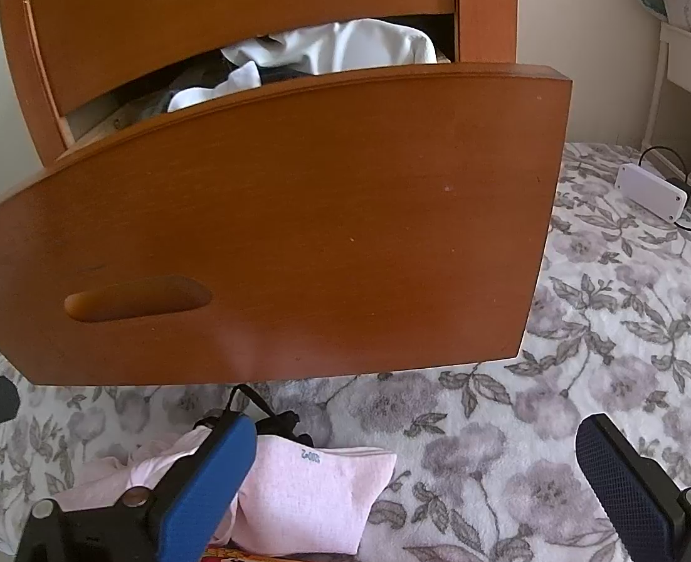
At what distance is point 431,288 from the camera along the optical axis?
155 mm

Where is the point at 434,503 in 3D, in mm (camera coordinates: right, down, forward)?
(60, 163, 243)

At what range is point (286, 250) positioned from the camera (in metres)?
0.145

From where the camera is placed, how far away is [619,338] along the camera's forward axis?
0.996 ft

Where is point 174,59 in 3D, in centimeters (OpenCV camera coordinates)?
(-15.2, -18.4, 26.4)

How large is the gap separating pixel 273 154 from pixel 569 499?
291 millimetres

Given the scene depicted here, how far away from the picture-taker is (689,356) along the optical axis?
265 mm

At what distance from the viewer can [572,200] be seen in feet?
1.542

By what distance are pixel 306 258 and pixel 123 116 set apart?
390mm

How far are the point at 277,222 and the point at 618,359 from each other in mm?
329

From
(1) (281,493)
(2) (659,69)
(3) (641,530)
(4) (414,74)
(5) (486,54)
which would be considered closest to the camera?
(3) (641,530)

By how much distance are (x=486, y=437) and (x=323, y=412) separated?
0.453 ft

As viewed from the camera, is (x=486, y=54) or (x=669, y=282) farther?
(x=669, y=282)

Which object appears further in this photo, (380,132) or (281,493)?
(281,493)

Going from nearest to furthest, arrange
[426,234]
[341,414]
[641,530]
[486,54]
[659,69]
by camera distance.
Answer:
[641,530] → [426,234] → [486,54] → [341,414] → [659,69]

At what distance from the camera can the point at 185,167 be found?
4.78 inches

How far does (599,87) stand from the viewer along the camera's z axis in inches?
21.29

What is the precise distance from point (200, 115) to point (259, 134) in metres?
0.021

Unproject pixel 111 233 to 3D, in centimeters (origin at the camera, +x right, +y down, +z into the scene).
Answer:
(-10.0, -2.1, 14.0)

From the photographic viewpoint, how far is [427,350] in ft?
0.600

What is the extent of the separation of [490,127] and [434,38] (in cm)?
22.2

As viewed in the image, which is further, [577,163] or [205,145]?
[577,163]

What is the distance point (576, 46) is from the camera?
49.9 centimetres
